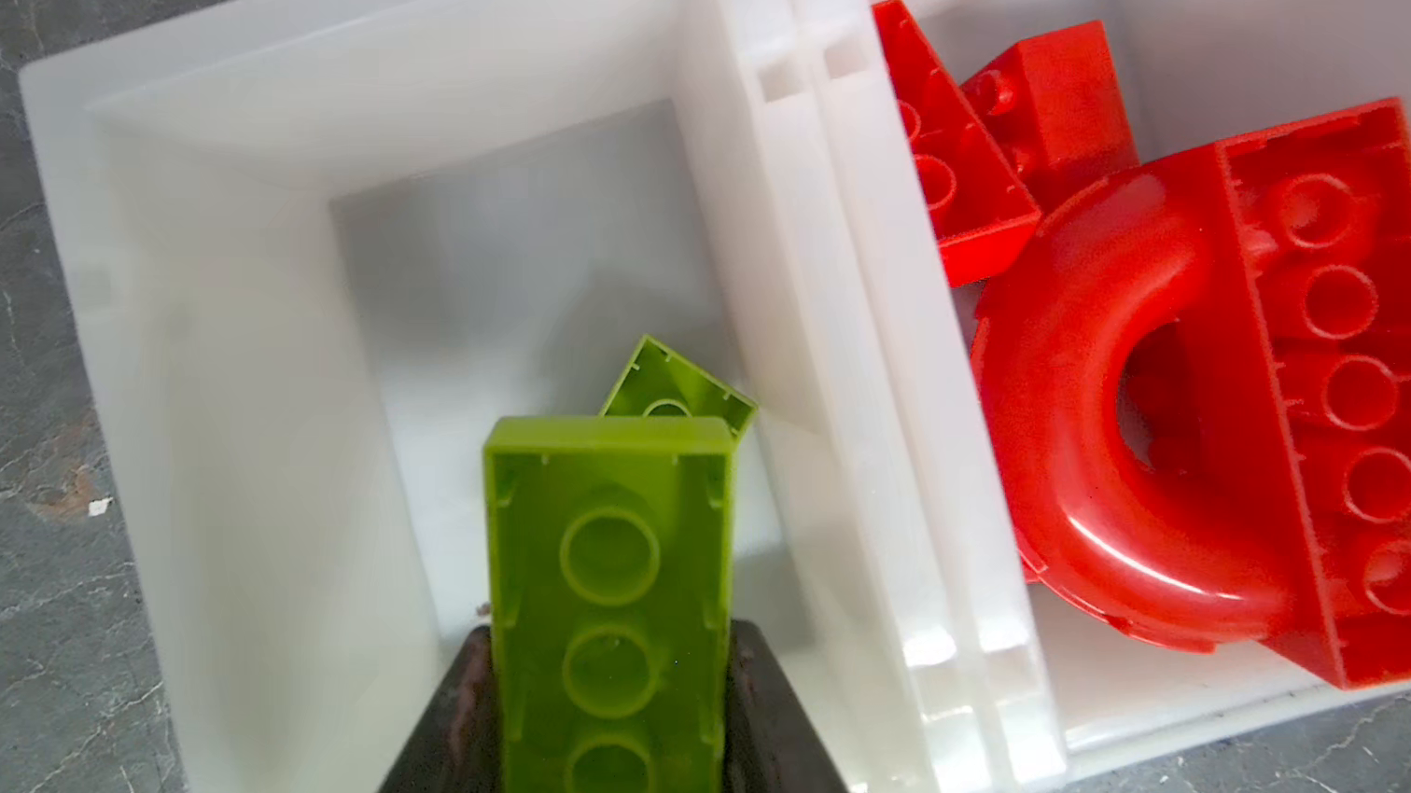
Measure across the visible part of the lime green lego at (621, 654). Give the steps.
Real size ≈ 3.0 cm
Edge pixels: (494, 654), (726, 654)
Size in pixels = 726 − 494 = 232 px
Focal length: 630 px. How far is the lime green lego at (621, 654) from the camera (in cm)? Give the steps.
Distance from the camera = focal length × real size / size in pixels = 630 × 3.0 / 232 = 8.1 cm
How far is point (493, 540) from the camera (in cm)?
7.9
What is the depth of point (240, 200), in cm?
13.1
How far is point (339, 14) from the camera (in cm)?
9.8
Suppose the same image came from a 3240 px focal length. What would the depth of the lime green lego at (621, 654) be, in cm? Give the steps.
Distance from the camera = focal length × real size / size in pixels = 3240 × 3.0 / 232 = 41.9 cm
